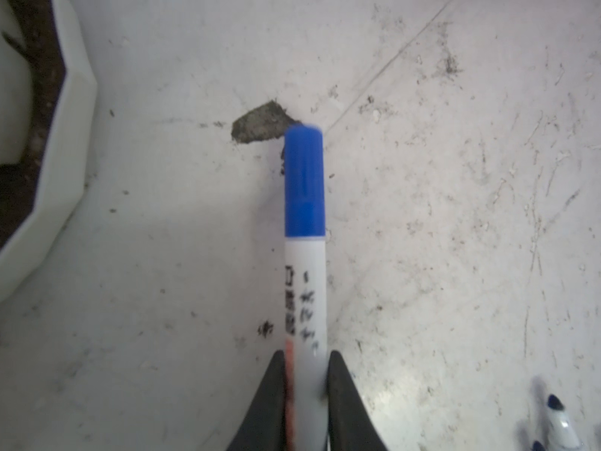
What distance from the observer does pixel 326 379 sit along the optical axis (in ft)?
0.265

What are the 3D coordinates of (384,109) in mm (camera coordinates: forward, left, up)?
(110, -37, 48)

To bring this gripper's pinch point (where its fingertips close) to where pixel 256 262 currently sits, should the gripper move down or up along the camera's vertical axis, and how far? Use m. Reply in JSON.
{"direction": "up", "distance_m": 0.036}

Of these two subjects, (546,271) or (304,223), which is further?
(546,271)

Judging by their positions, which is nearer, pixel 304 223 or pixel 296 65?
pixel 304 223

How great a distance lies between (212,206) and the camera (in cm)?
9.9

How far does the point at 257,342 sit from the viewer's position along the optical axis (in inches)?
3.91

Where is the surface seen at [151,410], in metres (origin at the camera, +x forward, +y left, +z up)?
(0.094, 0.053, -0.062)

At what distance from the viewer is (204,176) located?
0.326 ft

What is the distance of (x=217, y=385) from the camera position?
0.318 feet

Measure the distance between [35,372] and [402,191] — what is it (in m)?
0.149

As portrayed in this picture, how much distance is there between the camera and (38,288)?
0.091 meters

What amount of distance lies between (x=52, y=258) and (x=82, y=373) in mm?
39

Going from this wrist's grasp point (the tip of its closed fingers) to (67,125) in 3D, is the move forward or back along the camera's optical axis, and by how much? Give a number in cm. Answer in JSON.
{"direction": "back", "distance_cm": 1.7}

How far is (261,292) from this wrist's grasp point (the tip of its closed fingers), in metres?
0.032

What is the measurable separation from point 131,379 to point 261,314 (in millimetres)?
49

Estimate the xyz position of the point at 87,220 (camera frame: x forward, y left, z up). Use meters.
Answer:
(0.094, 0.076, 0.002)

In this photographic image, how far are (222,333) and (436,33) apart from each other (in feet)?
0.507

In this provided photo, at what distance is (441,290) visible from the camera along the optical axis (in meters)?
0.110

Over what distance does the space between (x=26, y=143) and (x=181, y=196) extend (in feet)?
0.161

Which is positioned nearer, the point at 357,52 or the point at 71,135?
the point at 71,135

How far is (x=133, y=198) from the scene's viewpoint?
9.6 centimetres

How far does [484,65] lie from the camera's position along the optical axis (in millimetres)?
117

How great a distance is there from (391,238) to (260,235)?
0.181 ft

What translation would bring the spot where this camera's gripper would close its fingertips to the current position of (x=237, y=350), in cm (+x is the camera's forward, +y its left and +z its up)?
(0.2, 2.8, 0.5)
